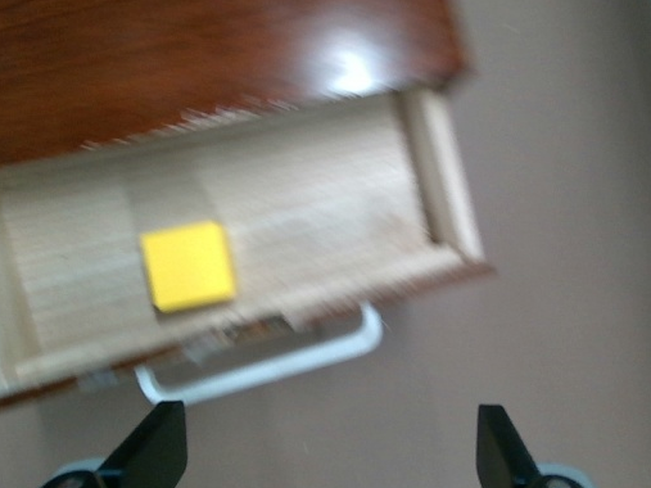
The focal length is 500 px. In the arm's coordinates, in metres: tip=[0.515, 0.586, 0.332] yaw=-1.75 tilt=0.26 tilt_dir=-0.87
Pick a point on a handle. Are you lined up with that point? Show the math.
Handle: pixel (276, 364)
Spot straight below the gripper: (299, 323)
Gap right in the image ≈ -0.020 m
Gap up in the image ≈ -0.016 m
Image right, in the arm's axes = (cos(yaw), sin(yaw)) = (cos(-1.75), sin(-1.75)) = (-0.178, -0.984)
Image up, in the arm's axes = (-sin(yaw), cos(yaw)) = (0.984, -0.178)
Move = gap right × image right + gap up × image up = -0.020 × (-0.178, -0.984) + (-0.016) × (0.984, -0.178) = (-0.012, 0.023) m
Goal = tip + move = (0.515, 0.586) + (-0.012, 0.023) = (0.503, 0.609) m
Length of the move = √((-0.012)² + 0.023²) = 0.026 m
Lined up (within 0.02 m)? 0.026 ≥ 0.02, so no
